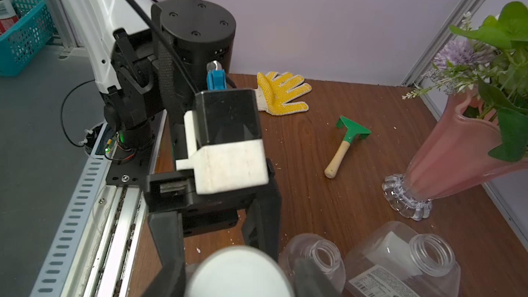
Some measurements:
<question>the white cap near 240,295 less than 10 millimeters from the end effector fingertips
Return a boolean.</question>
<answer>false</answer>
